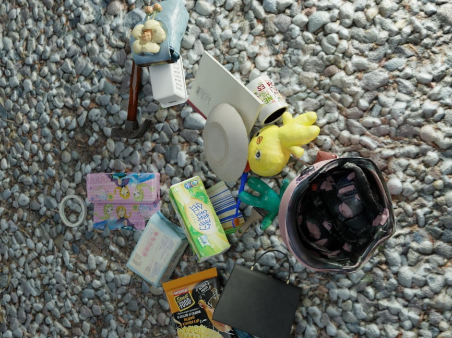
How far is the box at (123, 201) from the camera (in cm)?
130.3
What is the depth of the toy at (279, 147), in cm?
107.8
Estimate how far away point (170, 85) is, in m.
1.203
